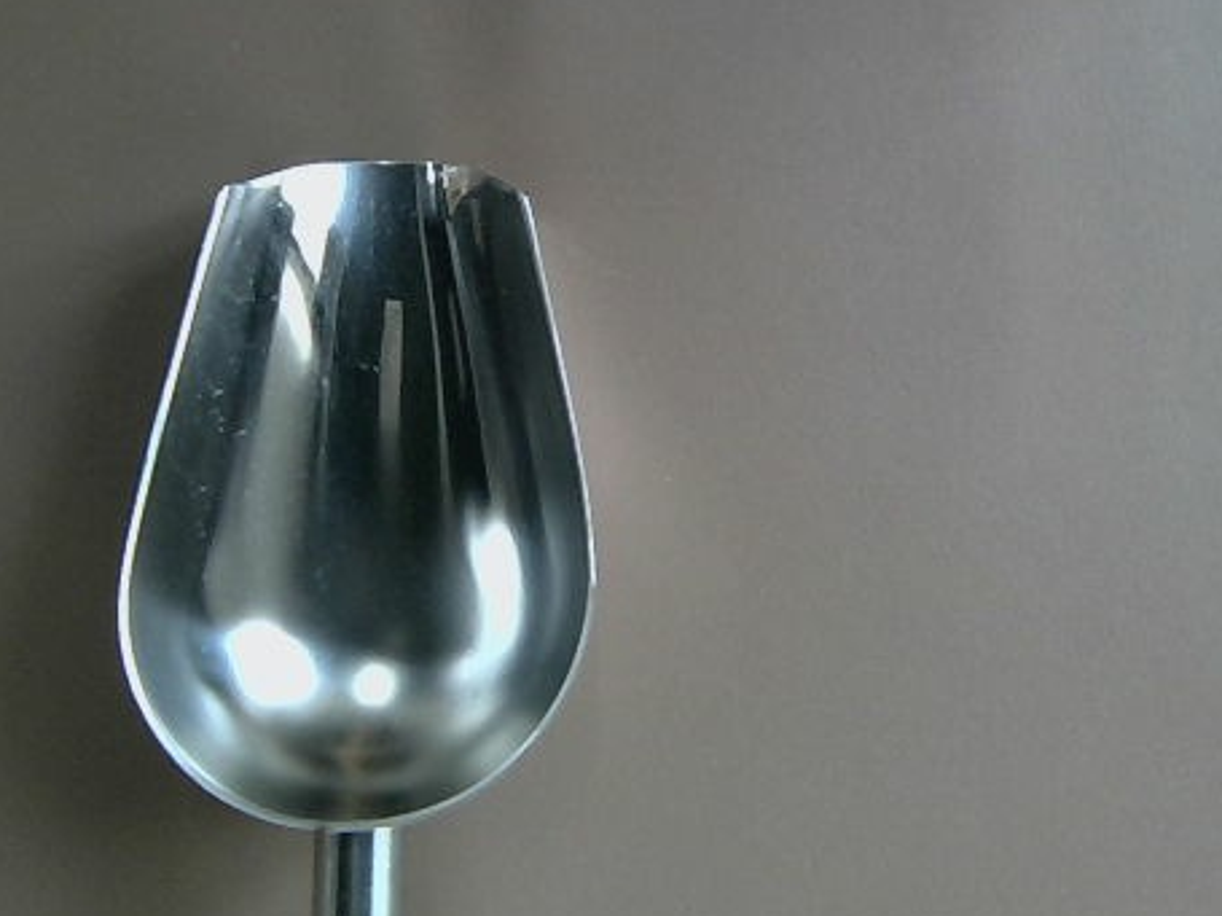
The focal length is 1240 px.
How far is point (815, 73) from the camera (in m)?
0.305
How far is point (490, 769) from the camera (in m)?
0.256
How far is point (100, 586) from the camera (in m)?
0.297
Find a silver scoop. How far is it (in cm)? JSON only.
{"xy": [358, 562], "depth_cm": 27.5}
